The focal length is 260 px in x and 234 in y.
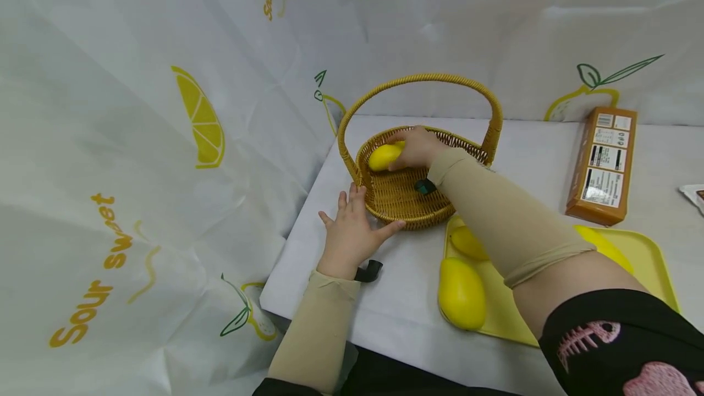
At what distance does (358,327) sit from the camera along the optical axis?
17.79 inches

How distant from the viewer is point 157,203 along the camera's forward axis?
278mm

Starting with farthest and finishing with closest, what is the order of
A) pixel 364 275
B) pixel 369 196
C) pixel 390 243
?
pixel 369 196, pixel 390 243, pixel 364 275

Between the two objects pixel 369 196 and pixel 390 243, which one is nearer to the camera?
pixel 390 243

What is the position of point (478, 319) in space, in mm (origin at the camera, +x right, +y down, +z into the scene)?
(197, 199, 379)

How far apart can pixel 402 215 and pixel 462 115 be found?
0.330 m

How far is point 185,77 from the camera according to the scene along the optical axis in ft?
0.934

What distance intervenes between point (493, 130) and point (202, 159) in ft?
1.399

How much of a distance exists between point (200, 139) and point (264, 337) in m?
0.411

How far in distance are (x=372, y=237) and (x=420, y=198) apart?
17.3 centimetres

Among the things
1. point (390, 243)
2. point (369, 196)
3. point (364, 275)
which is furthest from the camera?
point (369, 196)

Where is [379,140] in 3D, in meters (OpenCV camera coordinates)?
(0.078, -0.146, 0.581)

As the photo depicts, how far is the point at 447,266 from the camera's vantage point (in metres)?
0.426

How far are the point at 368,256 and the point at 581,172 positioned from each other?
1.390 feet

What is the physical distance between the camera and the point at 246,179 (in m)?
0.400

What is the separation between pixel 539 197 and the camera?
496 millimetres

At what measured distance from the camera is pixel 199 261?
1.209 feet

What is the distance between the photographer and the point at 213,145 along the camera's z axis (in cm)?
32.7

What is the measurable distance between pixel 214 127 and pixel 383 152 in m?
0.346

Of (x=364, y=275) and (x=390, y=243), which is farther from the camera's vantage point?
(x=390, y=243)

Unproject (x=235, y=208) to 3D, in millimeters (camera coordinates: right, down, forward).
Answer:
(-166, 18, 388)

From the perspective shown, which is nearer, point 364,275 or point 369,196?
point 364,275

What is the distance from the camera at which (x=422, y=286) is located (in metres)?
0.459
